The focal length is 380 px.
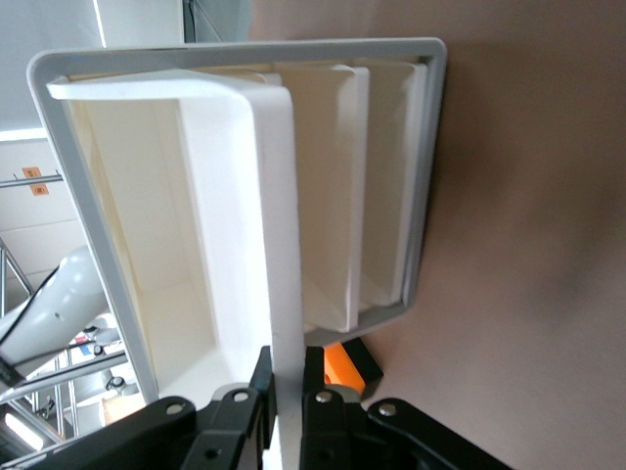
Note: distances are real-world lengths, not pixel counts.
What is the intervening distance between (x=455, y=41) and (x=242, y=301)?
0.266 meters

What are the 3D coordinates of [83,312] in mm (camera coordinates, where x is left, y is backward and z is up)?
(337, -545, -107)

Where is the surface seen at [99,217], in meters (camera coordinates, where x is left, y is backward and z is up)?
(0.131, -0.227, 0.013)

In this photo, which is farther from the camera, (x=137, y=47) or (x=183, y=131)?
(x=183, y=131)

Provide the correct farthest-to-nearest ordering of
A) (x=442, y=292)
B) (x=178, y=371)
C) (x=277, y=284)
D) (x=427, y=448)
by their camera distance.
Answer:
(x=442, y=292) > (x=178, y=371) > (x=277, y=284) > (x=427, y=448)

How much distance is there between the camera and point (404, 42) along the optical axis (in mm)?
287

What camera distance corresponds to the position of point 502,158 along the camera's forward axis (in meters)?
0.294

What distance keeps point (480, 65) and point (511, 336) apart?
224 millimetres

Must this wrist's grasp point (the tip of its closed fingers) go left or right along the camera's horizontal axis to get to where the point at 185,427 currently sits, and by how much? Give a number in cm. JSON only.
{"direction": "left", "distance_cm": 2.7}

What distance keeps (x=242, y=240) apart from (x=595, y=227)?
0.745 feet

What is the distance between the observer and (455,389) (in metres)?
0.400

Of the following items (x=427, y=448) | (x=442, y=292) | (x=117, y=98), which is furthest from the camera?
(x=442, y=292)

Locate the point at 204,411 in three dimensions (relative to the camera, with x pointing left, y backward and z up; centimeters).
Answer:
(3.4, -11.6, -5.3)

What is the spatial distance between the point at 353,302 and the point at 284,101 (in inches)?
11.56

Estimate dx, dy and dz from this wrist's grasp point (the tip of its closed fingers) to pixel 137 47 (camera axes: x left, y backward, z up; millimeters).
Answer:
(87, -41, 167)

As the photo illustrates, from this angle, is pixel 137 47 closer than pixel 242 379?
Yes

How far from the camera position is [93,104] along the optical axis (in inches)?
9.48

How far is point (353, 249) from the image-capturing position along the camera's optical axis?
1.138 feet

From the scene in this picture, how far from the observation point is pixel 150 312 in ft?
1.079

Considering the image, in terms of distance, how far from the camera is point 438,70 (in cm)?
31.3

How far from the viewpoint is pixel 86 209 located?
8.73 inches

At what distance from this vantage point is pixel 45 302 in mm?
535

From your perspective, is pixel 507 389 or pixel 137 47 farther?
pixel 507 389

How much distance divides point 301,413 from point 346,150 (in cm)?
22.9

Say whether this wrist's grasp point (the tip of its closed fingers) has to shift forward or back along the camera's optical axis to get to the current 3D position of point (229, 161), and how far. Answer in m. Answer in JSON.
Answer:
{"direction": "forward", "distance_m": 0.035}

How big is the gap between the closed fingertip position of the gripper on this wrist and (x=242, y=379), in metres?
0.151

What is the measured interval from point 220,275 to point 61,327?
1.332ft
